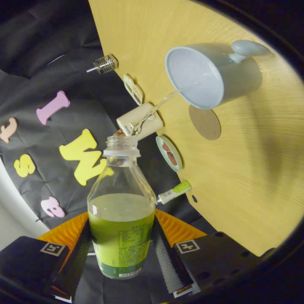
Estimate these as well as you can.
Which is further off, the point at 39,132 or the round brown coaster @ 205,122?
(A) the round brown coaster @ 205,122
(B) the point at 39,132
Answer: B
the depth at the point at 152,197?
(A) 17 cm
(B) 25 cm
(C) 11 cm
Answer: C
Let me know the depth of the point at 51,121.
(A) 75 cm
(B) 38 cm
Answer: A
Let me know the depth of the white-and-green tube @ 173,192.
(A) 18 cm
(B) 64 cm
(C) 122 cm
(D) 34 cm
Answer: B
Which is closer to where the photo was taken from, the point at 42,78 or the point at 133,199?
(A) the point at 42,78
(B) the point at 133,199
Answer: B
